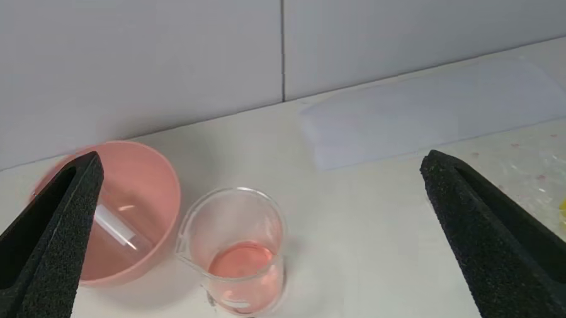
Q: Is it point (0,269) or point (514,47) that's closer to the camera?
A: point (0,269)
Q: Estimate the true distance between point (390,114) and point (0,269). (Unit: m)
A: 0.48 metres
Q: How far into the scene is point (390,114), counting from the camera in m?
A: 0.51 metres
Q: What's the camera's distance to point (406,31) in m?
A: 0.49 metres
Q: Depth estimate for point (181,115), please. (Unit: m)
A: 0.49 metres
